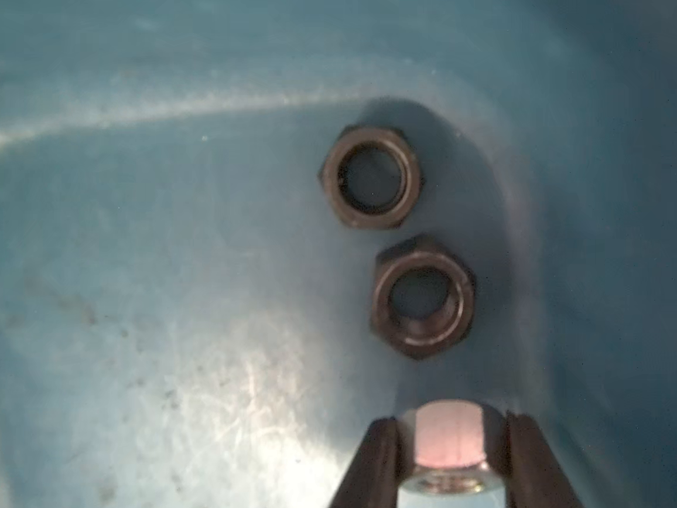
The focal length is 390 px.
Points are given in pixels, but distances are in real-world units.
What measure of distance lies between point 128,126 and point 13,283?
0.04 meters

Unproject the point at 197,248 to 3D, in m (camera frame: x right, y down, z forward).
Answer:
(-0.032, -0.002, 0.107)

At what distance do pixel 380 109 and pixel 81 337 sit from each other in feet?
0.29

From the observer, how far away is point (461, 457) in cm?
7.8

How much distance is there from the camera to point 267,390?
0.368 ft

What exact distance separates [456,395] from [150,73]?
102mm

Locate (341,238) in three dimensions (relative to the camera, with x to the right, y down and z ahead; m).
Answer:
(0.002, -0.004, 0.103)

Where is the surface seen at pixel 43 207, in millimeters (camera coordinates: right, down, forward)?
(-64, -11, 108)

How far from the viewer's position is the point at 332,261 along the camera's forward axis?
0.10 meters

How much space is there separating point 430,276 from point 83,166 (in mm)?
83

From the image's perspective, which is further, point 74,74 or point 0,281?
point 0,281

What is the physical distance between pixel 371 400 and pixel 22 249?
0.287 ft

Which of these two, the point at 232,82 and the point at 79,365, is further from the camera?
the point at 79,365

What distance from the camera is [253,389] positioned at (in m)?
0.11

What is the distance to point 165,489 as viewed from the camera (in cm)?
11.9

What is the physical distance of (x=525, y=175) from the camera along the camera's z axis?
88 mm

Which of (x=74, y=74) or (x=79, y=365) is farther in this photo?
(x=79, y=365)

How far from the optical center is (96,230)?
10.8 cm

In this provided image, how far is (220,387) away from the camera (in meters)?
0.11

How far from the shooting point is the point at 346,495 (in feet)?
0.23
